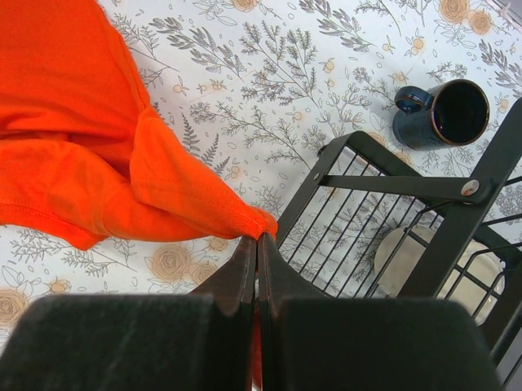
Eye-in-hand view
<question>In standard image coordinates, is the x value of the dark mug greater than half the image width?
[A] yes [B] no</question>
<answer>[A]</answer>
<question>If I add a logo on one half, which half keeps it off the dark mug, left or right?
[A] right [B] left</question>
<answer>[B]</answer>
